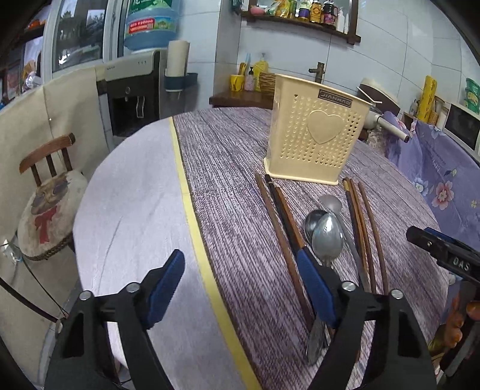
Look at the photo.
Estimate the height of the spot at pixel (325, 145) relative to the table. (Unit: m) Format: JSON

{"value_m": 0.068}

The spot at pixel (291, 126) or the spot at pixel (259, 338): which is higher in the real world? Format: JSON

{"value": "spot at pixel (291, 126)"}

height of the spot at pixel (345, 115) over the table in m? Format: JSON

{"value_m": 0.122}

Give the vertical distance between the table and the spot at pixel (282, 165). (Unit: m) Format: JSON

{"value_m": 0.020}

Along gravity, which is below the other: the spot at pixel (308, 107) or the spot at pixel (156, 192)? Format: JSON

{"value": "spot at pixel (156, 192)"}

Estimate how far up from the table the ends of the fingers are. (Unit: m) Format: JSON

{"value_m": 0.043}

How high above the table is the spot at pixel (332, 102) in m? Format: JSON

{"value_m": 0.134}

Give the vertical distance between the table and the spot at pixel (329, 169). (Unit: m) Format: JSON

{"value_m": 0.027}

